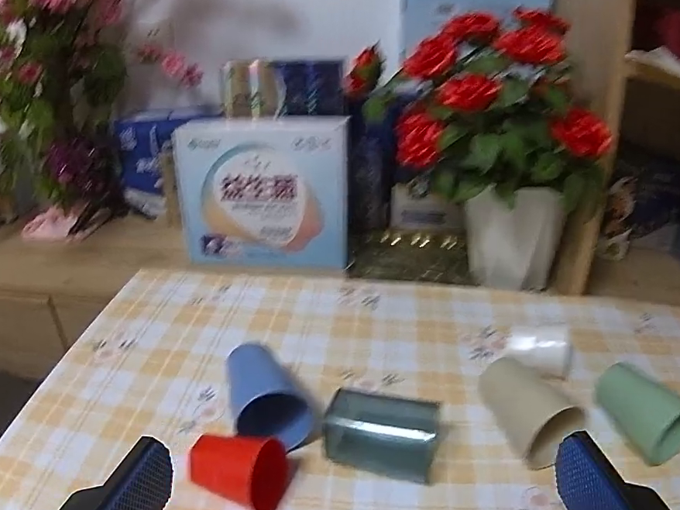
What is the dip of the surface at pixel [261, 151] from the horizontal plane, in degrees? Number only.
87
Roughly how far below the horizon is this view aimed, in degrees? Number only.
26
